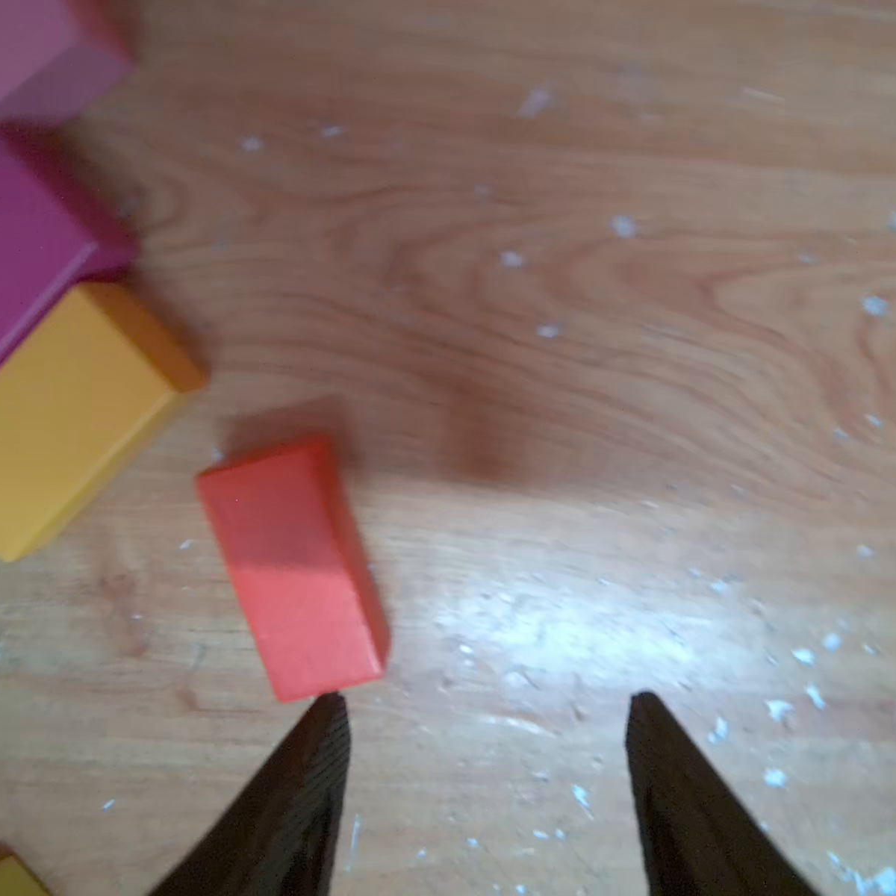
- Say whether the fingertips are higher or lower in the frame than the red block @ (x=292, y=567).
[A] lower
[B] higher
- A
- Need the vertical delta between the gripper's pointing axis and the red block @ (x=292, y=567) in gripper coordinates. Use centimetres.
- Up 0.8 cm.
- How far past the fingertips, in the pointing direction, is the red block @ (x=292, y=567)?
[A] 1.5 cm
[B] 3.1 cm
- B
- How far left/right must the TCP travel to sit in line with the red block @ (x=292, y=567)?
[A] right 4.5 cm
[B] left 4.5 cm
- B
